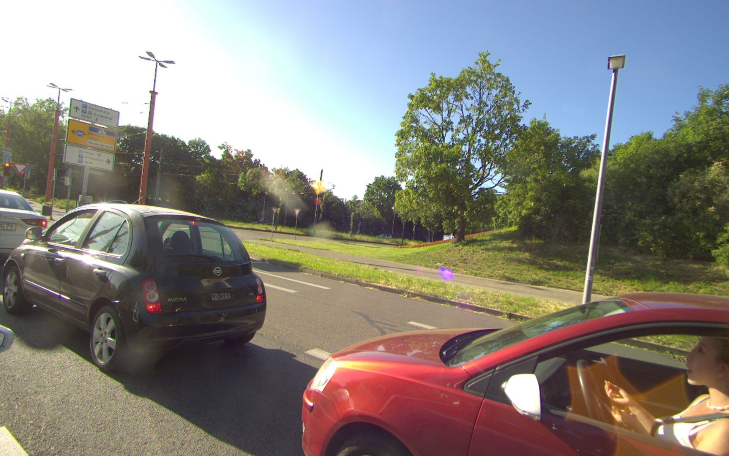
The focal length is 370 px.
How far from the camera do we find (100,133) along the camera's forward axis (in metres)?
20.4

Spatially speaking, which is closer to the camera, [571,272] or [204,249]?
[204,249]

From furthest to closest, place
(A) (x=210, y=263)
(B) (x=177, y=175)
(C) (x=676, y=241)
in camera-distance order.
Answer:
1. (B) (x=177, y=175)
2. (C) (x=676, y=241)
3. (A) (x=210, y=263)

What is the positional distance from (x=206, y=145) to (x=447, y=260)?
6618cm

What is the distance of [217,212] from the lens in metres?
70.8

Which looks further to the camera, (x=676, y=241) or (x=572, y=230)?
(x=572, y=230)

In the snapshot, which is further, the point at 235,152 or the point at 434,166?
the point at 235,152

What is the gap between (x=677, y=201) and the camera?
55.9 feet

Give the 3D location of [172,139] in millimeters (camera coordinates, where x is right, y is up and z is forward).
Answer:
(-34093, 16723, 66091)

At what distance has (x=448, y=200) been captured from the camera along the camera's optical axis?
21764 millimetres

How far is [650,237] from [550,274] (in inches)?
186

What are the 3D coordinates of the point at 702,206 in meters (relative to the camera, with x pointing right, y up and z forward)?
(14.70, 1.31, 16.40)

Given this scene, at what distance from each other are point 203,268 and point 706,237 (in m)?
20.1

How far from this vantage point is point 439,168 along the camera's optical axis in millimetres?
19549

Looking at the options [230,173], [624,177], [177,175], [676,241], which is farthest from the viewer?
[230,173]

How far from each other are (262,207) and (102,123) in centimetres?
5644

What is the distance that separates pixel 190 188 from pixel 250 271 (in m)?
69.1

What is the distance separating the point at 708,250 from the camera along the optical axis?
15930 millimetres

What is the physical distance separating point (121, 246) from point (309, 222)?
250ft

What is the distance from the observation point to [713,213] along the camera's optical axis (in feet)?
52.5

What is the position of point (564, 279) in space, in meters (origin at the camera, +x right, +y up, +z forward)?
(8.50, -1.70, 16.03)

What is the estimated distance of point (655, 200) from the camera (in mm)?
18193

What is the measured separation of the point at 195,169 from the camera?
220ft
